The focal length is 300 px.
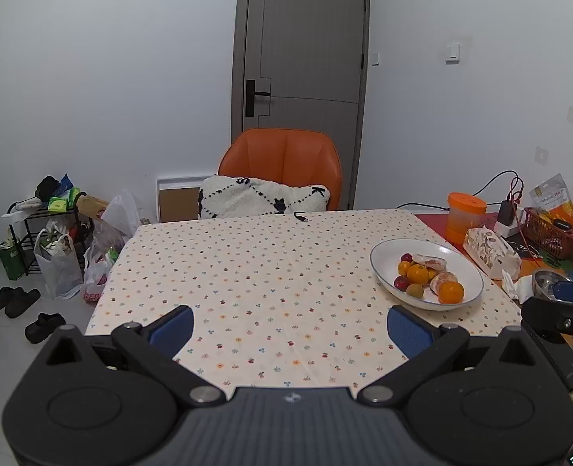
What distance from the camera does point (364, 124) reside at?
1870 millimetres

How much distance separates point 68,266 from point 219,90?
1.384 meters

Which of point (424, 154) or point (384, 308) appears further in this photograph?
point (424, 154)

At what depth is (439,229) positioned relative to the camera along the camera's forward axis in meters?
0.689

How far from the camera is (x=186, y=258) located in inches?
20.45

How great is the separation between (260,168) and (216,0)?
121.8 cm

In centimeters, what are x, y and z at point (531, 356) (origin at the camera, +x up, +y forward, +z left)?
(-3.8, 6.1, -7.6)

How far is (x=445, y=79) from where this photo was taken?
3.558ft

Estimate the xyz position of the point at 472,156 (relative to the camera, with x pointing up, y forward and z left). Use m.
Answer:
(0.323, 1.024, -0.772)

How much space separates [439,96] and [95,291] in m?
2.104

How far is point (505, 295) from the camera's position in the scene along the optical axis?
424 mm

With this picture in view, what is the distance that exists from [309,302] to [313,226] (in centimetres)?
26.6

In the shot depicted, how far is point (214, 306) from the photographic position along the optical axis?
0.406 meters

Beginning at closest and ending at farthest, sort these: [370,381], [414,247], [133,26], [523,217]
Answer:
[370,381]
[414,247]
[523,217]
[133,26]

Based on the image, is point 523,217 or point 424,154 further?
point 424,154

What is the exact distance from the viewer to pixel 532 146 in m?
0.722

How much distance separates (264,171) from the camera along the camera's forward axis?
3.744 ft

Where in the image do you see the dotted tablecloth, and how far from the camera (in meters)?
(255, 258), 0.533 meters
